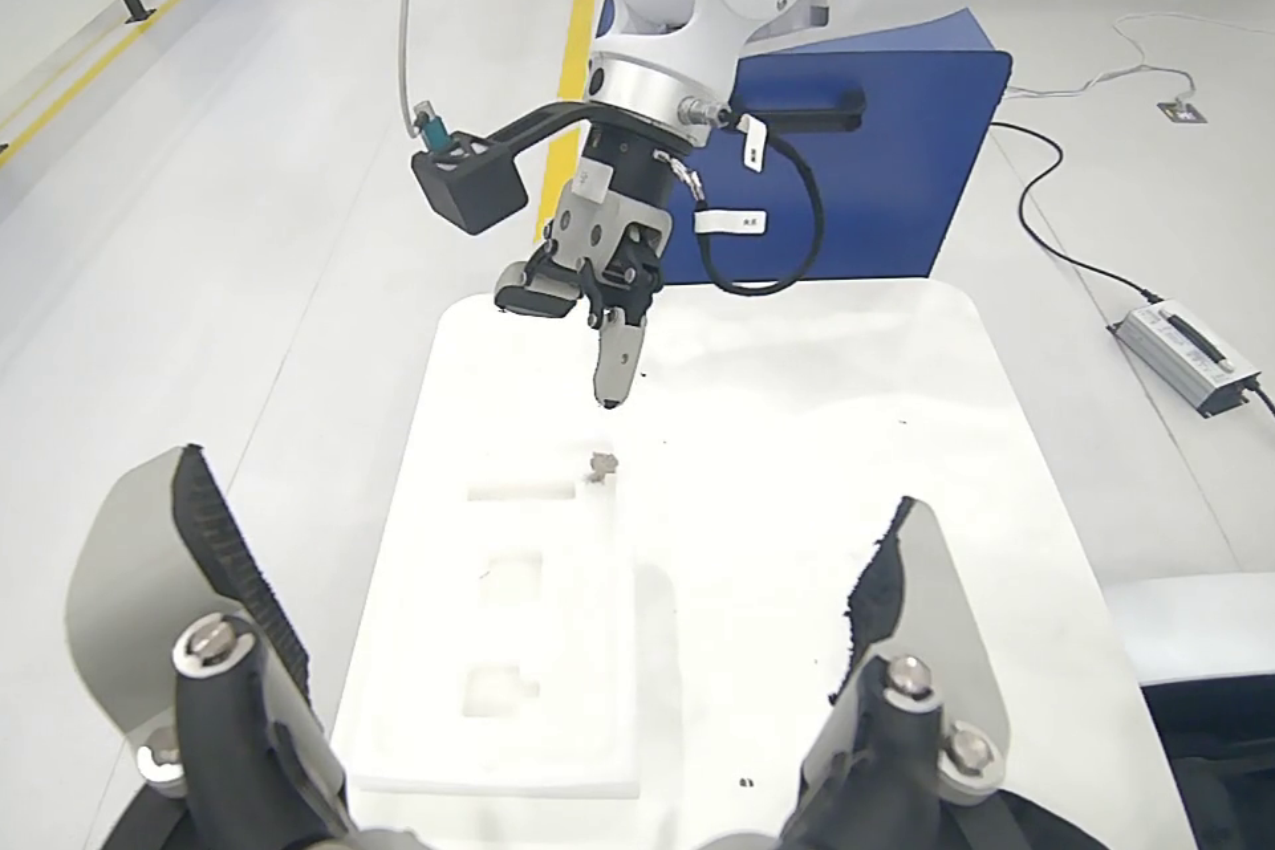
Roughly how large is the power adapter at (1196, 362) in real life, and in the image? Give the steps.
Real span ≈ 28.4 cm
Edge pixels: (1136, 309), (1242, 403)
Span in the image = sqrt((1242 - 1136)^2 + (403 - 309)^2) = 142 px
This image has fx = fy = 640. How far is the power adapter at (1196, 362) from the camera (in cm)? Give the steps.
Depth = focal length * real span / span in the image = 640 * 28.4 / 142 = 128.0 cm
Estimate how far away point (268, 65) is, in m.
2.699
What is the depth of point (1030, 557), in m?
0.506
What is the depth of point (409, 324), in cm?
163.7
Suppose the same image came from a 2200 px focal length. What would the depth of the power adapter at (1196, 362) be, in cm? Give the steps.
Depth = focal length * real span / span in the image = 2200 * 28.4 / 142 = 440.0 cm
